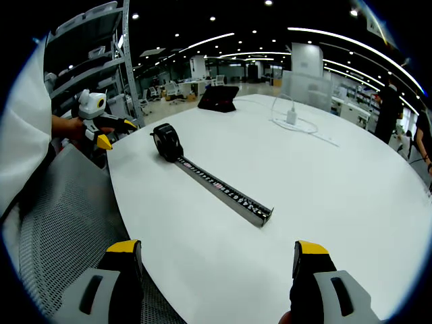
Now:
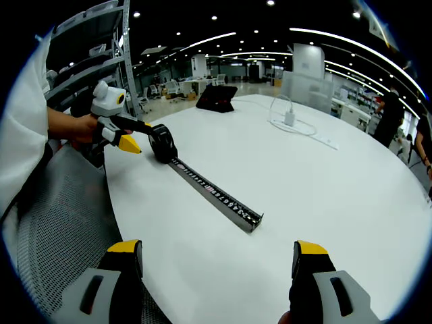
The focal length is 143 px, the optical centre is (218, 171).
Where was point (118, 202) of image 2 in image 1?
[124, 201]
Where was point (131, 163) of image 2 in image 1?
[137, 162]
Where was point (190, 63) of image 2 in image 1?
[188, 65]
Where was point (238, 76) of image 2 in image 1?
[237, 77]
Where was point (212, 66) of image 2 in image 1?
[211, 67]
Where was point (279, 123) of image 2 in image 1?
[281, 121]
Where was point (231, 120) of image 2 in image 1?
[233, 119]
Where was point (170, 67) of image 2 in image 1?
[169, 69]
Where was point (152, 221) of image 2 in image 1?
[160, 219]
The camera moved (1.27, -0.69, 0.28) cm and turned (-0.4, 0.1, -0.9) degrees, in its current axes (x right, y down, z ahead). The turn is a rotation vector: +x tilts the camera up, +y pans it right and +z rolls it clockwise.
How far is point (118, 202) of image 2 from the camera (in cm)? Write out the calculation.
Match in image 1: (124, 201)
Lens distortion: too large to triangulate
Depth: about 22.5 cm
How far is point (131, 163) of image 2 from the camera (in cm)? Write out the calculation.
Match in image 1: (137, 162)
Lens distortion: too large to triangulate
Depth: about 31.9 cm
